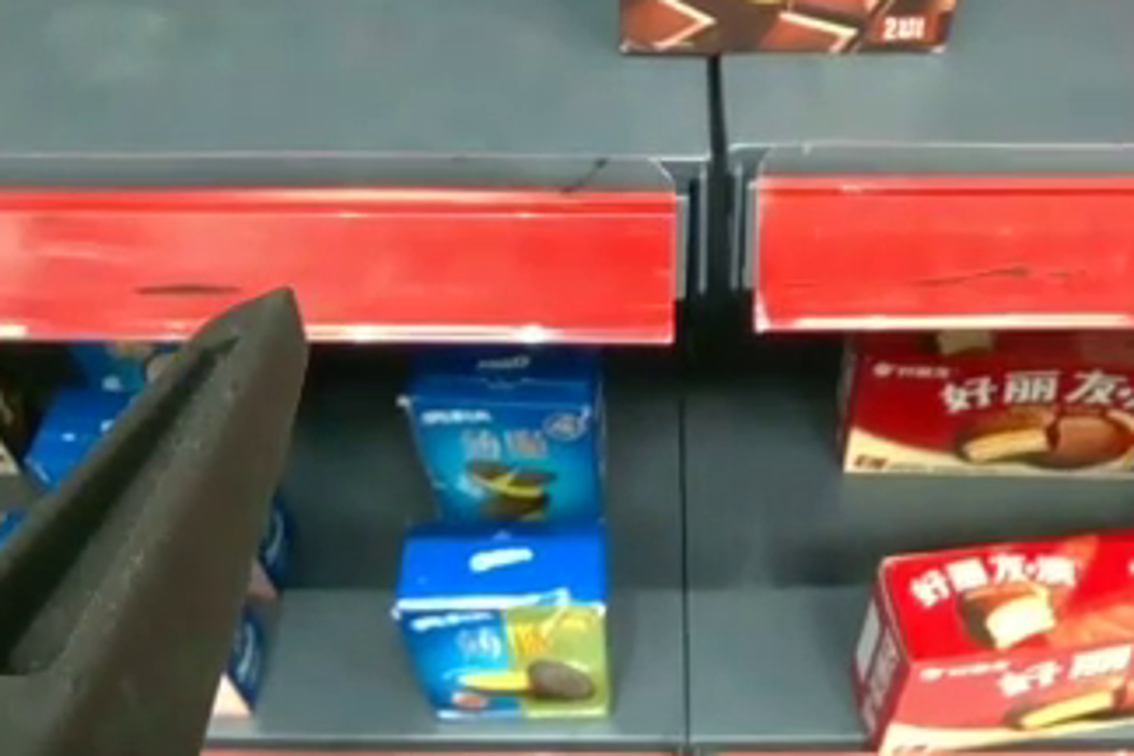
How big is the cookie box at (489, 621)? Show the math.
Real size ~ 9.3 cm
Edges: (397, 621), (603, 621)
Apparent size = 603 - 397 = 206 px
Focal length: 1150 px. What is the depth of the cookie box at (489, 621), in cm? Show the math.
Distance from the camera = focal length * real size / apparent size = 1150 * 9.3 / 206 = 51.9 cm
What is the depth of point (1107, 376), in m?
0.633
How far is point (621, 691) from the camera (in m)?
0.609
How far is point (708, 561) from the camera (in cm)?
66.1
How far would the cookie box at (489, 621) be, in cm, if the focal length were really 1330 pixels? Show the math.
Distance from the camera = focal length * real size / apparent size = 1330 * 9.3 / 206 = 60.0 cm
